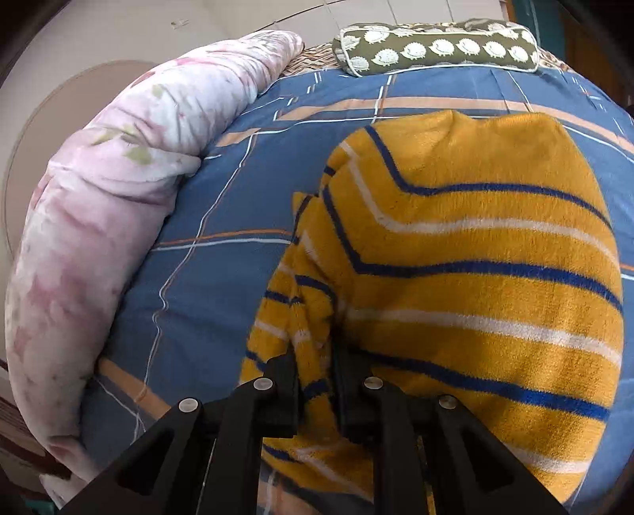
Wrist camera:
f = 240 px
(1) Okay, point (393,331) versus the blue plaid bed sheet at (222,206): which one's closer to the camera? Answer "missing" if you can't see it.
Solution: point (393,331)
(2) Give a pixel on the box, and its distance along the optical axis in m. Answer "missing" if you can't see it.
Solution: missing
